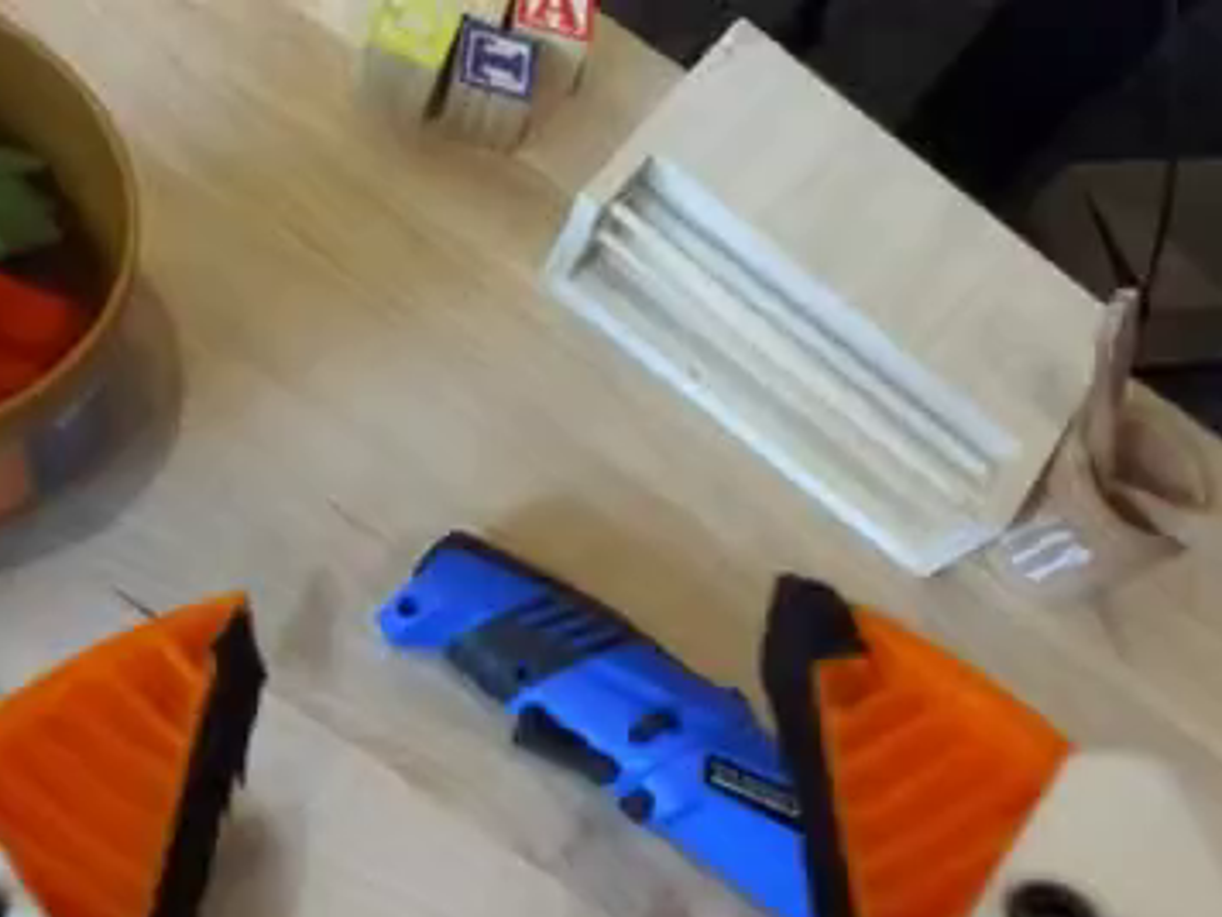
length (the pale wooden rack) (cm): 20
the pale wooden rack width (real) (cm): 14
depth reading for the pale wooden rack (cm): 47
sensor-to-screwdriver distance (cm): 40
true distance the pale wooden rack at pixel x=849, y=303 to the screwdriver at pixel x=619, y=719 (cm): 19
